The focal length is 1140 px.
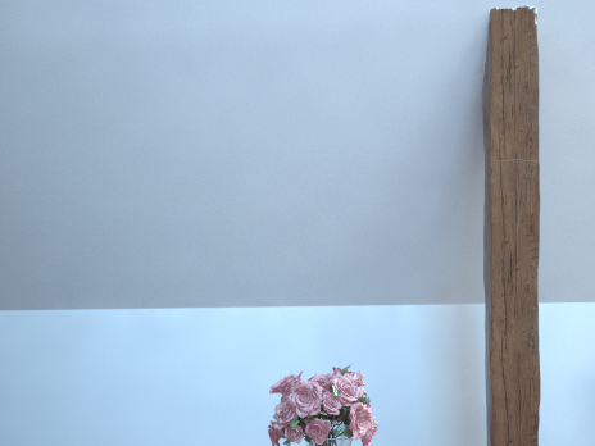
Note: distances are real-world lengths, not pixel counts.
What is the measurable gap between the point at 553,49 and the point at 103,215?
64.8 inches

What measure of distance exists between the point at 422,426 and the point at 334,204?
3.00ft

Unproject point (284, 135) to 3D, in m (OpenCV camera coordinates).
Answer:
(-0.04, -0.29, 3.81)

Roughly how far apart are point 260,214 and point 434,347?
83 centimetres

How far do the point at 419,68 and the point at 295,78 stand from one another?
40 cm

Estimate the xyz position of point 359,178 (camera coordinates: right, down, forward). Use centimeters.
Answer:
(21, -15, 391)

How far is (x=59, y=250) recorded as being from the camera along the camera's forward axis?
4.13m

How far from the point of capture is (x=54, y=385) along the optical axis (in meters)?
4.28

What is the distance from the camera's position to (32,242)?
13.5ft

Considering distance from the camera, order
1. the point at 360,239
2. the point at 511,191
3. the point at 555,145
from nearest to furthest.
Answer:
the point at 511,191, the point at 555,145, the point at 360,239

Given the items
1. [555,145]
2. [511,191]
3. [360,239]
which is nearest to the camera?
[511,191]

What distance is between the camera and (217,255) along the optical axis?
13.5ft

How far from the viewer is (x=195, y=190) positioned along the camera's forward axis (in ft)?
13.0

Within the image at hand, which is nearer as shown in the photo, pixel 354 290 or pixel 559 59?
pixel 559 59

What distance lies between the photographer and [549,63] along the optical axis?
3.62m

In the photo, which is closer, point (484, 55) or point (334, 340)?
point (484, 55)

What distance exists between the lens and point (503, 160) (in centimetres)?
355

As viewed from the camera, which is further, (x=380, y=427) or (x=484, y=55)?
(x=380, y=427)

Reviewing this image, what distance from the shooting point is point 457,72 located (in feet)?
12.0

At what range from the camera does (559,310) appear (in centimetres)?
422

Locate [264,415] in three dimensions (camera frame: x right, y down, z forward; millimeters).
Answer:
(-121, 717, 4243)

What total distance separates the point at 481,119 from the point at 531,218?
1.30ft

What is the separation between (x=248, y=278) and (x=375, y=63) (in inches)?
39.4
